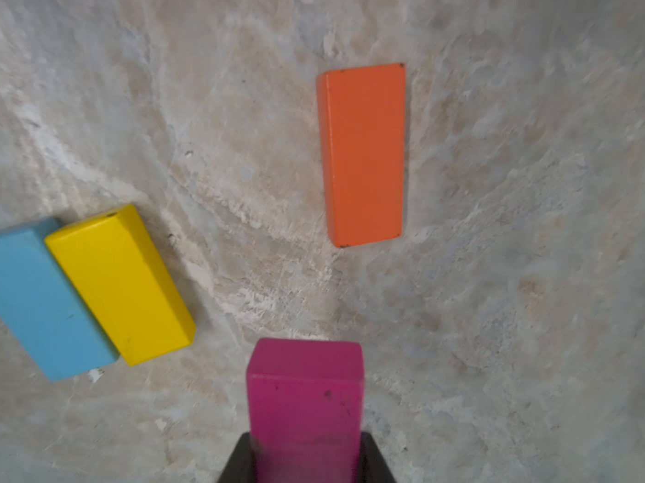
Side to side, the width of the orange block located at (362, 96) is about 1.3 inches.
The camera is separated from the orange block located at (362, 96) by 4.4 inches.
The estimated length of the yellow block located at (104, 251) is 2.3 inches.
The distance between the lens and the pink block located at (303, 375) is 2.8 inches.
